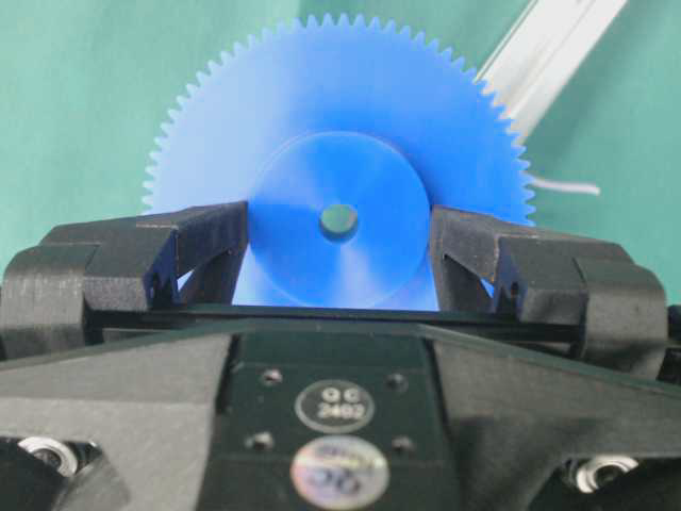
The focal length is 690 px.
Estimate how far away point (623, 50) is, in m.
0.311
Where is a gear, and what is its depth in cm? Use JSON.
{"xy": [341, 139], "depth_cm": 17.4}
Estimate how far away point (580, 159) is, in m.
0.315
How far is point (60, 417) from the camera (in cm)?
8.5
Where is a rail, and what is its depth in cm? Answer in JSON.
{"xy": [548, 48], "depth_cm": 30.2}
